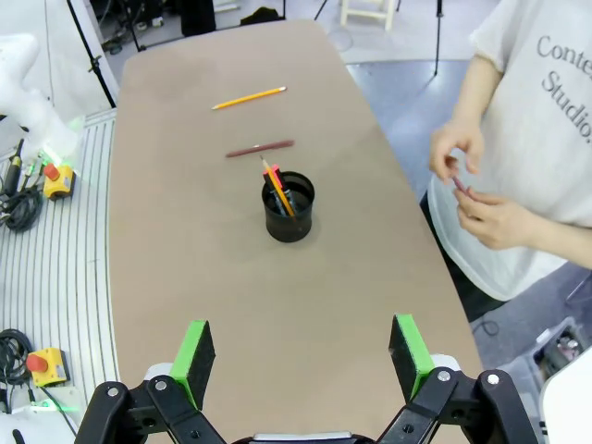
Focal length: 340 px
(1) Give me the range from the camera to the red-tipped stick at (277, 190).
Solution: About 20.2 inches
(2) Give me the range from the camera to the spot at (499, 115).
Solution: About 19.0 inches
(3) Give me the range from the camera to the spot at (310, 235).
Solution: About 23.3 inches
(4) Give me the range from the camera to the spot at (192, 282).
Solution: About 21.8 inches
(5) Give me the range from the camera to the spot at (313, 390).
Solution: About 18.8 inches
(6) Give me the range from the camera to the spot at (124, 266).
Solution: About 22.1 inches
